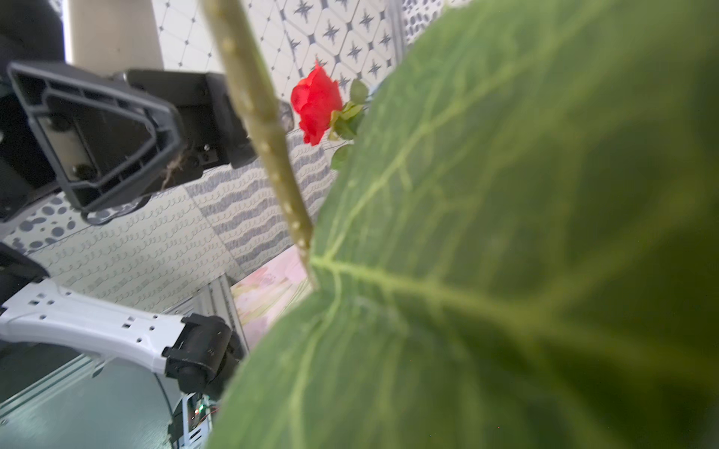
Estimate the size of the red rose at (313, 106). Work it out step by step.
Real size ≈ 7.0 cm
Edges: (299, 122), (337, 82)
Size in pixels = √((337 − 299)² + (122 − 82)²) = 55 px
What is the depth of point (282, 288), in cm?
60.8
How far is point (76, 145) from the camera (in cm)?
12.2
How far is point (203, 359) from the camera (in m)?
0.36
